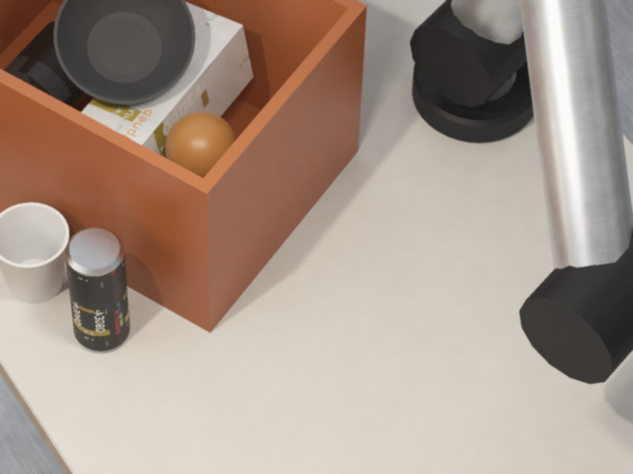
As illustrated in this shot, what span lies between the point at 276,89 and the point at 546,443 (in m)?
0.452

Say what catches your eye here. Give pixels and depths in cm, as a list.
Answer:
- cup (32,251): 228.2 cm
- ball (198,141): 217.4 cm

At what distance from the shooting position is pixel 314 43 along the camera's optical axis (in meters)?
2.268

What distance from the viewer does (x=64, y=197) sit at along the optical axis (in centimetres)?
222.3

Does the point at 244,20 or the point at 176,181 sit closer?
the point at 176,181

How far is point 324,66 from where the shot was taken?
7.150 ft

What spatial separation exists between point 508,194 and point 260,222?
0.273 metres

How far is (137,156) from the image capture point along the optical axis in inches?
82.42

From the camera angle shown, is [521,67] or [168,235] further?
[521,67]

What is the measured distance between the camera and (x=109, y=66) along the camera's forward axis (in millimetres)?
2227

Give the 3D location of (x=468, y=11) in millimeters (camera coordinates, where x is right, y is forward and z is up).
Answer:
(144, 2271, 214)

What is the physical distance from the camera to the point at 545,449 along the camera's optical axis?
7.169ft

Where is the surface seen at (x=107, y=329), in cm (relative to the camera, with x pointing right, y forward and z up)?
(-19.2, 220.2, -8.5)

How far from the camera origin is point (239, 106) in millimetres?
2406

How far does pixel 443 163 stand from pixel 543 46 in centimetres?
33.0

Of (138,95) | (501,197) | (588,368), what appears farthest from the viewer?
(501,197)

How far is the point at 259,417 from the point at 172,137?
0.881 feet

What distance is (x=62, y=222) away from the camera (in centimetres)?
222.8
